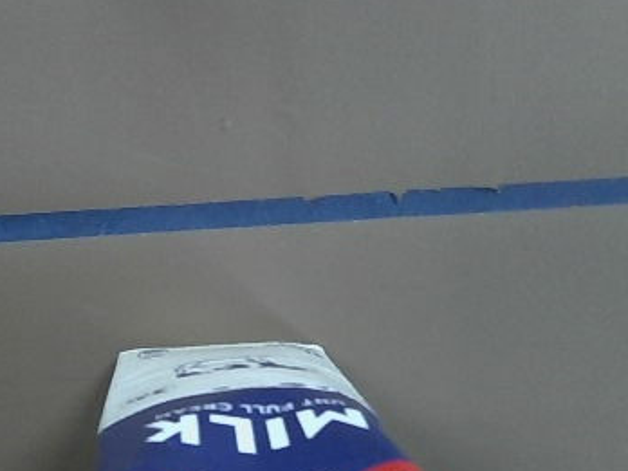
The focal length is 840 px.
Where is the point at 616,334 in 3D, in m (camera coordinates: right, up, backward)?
(0.110, -0.037, -0.322)

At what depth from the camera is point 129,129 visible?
298mm

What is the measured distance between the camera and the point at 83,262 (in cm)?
29.9

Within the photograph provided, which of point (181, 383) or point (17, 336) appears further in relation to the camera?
point (17, 336)

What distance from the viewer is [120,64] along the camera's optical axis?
296 millimetres

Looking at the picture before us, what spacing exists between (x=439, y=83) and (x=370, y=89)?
25mm

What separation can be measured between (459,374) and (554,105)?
4.07 inches

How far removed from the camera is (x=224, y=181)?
0.993 feet

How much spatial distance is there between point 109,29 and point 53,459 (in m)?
0.159

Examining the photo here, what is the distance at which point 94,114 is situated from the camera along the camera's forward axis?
29.6 cm

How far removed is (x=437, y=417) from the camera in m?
0.317

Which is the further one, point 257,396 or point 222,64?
point 222,64

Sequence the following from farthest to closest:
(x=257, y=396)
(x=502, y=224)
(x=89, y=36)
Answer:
(x=502, y=224), (x=89, y=36), (x=257, y=396)

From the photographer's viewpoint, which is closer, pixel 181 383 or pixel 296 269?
pixel 181 383

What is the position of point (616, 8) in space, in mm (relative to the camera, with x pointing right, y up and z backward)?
(107, 81, -314)

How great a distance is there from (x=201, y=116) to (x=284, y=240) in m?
0.054

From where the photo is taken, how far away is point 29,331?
0.980 ft

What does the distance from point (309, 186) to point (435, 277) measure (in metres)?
0.057

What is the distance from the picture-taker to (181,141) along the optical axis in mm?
300

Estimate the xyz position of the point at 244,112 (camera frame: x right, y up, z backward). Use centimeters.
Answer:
(-2.5, 4.4, -30.2)

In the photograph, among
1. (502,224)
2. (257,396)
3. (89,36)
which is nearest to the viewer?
(257,396)

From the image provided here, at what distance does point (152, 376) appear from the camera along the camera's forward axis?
242mm

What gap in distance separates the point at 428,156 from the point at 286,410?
5.53 inches
